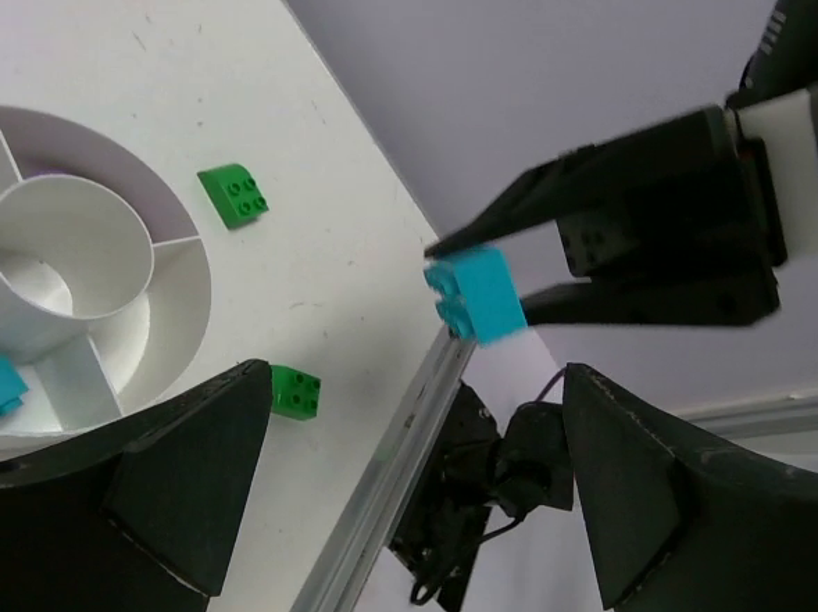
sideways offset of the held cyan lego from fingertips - Right: 2.0 cm
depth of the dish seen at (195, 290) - 30.0 cm
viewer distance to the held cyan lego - 20.0 cm
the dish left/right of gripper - Left
